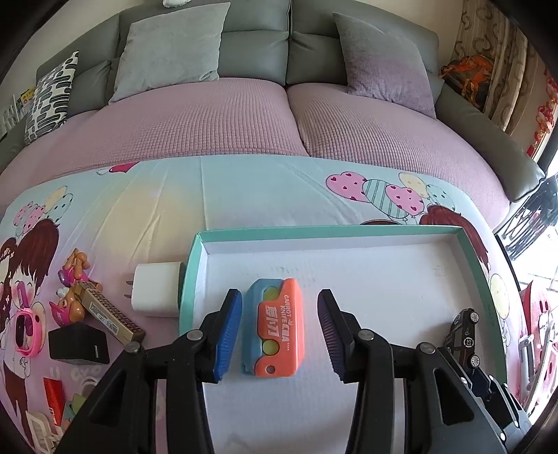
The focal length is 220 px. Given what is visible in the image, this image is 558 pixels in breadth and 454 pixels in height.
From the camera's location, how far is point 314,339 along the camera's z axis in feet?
0.482

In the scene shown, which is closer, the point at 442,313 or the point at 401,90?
the point at 442,313

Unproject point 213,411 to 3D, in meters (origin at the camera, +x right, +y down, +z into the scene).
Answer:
(-0.045, 0.120, 0.111)

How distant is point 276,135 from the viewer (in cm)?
34.7

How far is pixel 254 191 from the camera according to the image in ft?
0.758

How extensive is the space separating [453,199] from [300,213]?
28.2 cm

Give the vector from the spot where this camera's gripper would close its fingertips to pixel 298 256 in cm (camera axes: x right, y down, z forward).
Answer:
(1.8, -2.1, 5.5)

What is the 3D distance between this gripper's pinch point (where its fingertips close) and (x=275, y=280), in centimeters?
2.2

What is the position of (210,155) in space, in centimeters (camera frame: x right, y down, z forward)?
(-10.4, -13.0, 29.9)

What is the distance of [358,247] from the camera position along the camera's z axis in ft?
0.637

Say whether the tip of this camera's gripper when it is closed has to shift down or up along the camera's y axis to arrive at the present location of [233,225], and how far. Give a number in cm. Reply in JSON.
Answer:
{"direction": "up", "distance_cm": 4.9}

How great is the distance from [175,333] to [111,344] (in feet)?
0.225

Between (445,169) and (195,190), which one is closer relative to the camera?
(195,190)

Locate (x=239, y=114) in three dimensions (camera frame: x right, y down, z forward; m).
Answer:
(-0.077, -0.253, 0.373)

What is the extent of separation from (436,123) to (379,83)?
26.2cm

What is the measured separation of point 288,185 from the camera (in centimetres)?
24.1

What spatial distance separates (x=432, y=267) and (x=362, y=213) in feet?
0.331

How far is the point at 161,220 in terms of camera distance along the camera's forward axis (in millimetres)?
199

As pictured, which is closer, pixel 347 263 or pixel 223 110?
pixel 347 263

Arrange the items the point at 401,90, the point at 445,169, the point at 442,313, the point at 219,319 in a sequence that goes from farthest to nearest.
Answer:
the point at 401,90 > the point at 445,169 > the point at 442,313 > the point at 219,319

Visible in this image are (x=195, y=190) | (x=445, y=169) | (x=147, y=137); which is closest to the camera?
(x=195, y=190)

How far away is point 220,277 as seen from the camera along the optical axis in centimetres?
17.0

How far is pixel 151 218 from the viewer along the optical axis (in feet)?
0.653

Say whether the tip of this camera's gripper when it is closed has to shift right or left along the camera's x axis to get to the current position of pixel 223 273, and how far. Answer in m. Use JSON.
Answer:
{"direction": "left", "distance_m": 0.045}

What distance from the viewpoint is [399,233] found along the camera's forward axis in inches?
7.29

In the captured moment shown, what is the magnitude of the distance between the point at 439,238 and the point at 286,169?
20.7 centimetres

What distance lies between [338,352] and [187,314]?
102 mm
